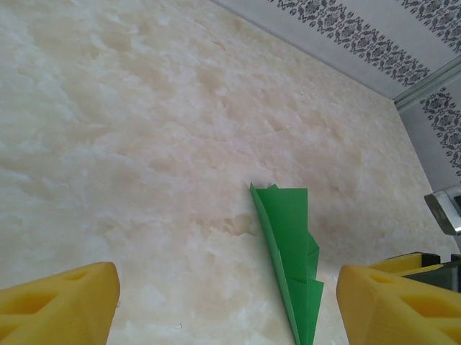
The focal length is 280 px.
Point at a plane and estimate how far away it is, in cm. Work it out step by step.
Position in the image: (292, 251)
Edge pixels: (277, 187), (316, 320)
Apparent span = sqrt((316 - 277)**2 + (320 - 187)**2) = 139 px
Actual span ~ 15.6 cm
Distance from the camera = focal length * actual span / apparent span = 280 * 15.6 / 139 = 31.4 cm
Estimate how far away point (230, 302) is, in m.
0.28
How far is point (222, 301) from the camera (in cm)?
28.2
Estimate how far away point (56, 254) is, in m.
0.23
